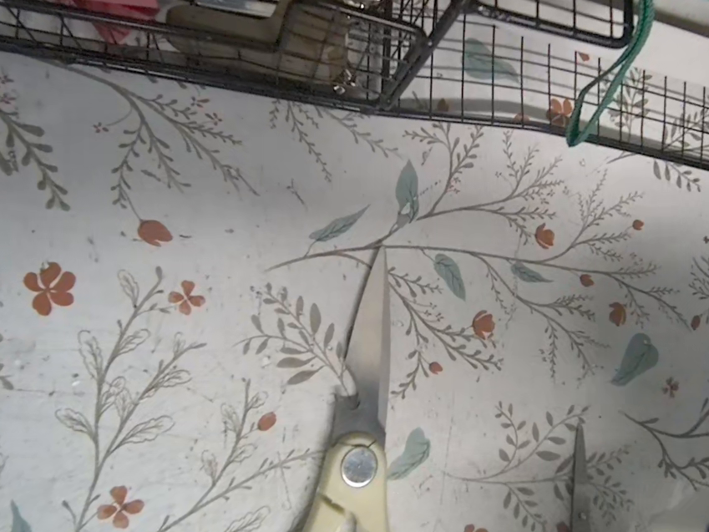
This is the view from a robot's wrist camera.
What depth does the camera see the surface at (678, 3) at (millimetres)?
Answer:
~220 millimetres
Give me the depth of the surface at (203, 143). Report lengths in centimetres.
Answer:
~24.0 centimetres
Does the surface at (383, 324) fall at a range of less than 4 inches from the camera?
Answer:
no
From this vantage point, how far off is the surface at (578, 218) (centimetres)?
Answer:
~27.5 centimetres
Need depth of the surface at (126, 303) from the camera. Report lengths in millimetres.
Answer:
~228 millimetres
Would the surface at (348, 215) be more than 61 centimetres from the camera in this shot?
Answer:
no
